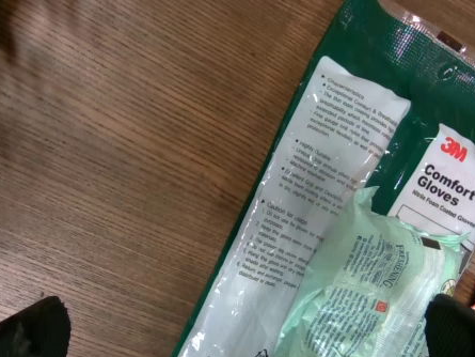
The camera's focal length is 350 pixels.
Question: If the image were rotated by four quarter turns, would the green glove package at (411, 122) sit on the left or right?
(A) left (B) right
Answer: (B) right

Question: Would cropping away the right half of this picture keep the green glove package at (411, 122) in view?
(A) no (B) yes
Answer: (A) no

